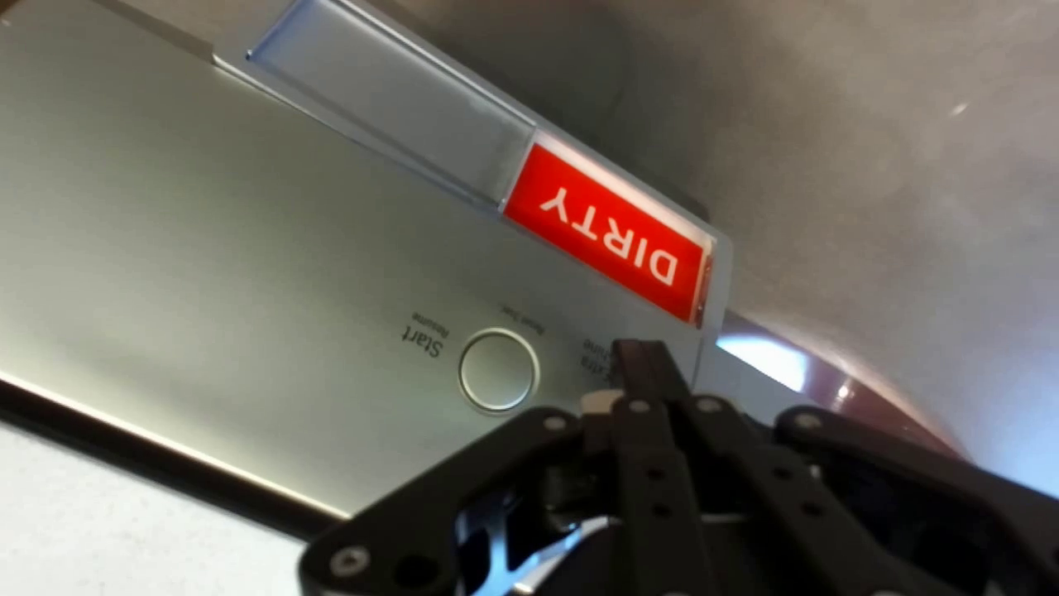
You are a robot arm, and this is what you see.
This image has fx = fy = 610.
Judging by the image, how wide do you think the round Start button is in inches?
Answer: Approximately 0.9 inches.
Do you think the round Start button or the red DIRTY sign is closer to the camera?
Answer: The round Start button.
